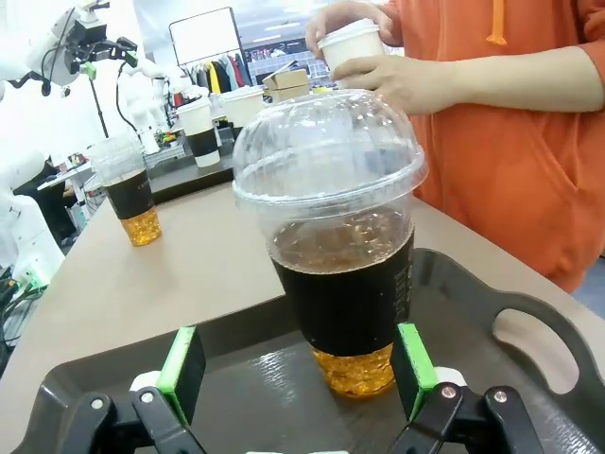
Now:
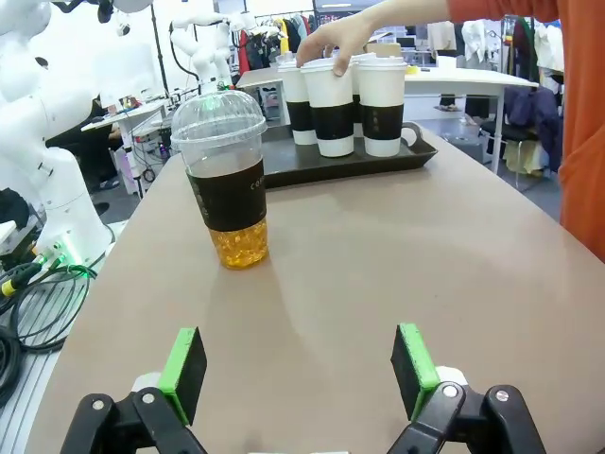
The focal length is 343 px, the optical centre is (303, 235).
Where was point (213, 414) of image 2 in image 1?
[115, 310]
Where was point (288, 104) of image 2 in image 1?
[188, 138]
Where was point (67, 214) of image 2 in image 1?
[34, 246]
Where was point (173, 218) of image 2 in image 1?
[108, 229]
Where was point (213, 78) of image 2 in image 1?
[150, 127]
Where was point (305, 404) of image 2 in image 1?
[163, 295]
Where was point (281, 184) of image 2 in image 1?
[180, 195]
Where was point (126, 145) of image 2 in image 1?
[79, 199]
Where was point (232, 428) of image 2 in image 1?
[123, 314]
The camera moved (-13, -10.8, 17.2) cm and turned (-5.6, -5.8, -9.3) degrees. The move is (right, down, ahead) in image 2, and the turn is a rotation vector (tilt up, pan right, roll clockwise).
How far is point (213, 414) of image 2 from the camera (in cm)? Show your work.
Same point in image 1: (115, 310)
Lens distortion: too large to triangulate
Depth: about 21.5 cm
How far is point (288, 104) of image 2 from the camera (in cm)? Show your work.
Same point in image 1: (188, 138)
Lens distortion: too large to triangulate
Depth: about 64.1 cm
